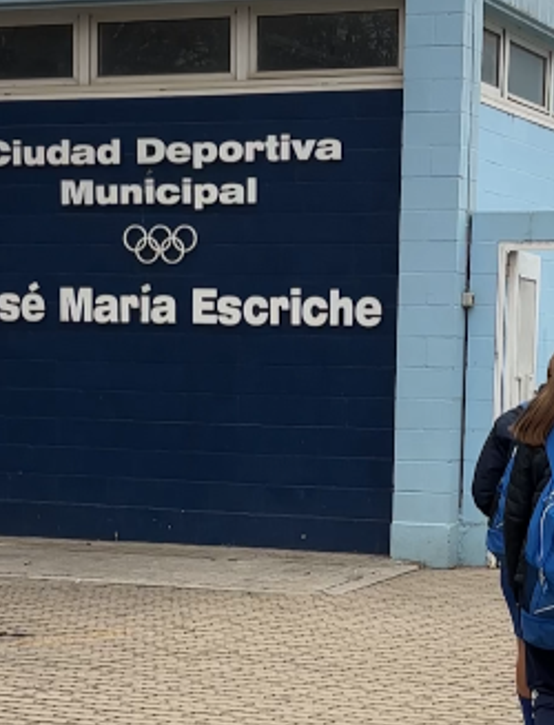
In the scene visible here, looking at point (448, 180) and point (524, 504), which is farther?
point (448, 180)

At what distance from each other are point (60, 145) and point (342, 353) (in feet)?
9.14

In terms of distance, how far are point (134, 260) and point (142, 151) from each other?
829mm

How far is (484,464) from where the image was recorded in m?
6.50

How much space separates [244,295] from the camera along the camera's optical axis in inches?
547

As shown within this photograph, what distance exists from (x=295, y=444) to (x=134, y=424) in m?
1.34

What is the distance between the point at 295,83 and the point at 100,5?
5.63ft

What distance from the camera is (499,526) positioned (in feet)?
22.0

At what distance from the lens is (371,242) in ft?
44.3

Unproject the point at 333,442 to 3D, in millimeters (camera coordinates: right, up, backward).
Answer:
(418, -590, -13704)

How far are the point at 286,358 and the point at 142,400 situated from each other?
1236 millimetres

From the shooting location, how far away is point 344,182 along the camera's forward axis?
44.5 ft

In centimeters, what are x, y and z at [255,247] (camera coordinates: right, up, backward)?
(-16, 86, -1384)

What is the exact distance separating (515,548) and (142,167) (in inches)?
337

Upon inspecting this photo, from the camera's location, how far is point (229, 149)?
13857 mm

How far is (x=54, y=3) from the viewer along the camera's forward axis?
558 inches

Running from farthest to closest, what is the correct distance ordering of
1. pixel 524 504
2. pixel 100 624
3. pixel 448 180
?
pixel 448 180 → pixel 100 624 → pixel 524 504

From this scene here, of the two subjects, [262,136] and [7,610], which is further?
[262,136]

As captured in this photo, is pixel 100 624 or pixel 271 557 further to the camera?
pixel 271 557

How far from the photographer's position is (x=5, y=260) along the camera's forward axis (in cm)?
1462

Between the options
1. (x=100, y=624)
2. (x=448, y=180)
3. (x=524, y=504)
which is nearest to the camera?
(x=524, y=504)

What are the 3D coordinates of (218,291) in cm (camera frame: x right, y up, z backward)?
(-44, 53, -1397)

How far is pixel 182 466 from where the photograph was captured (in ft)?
46.5
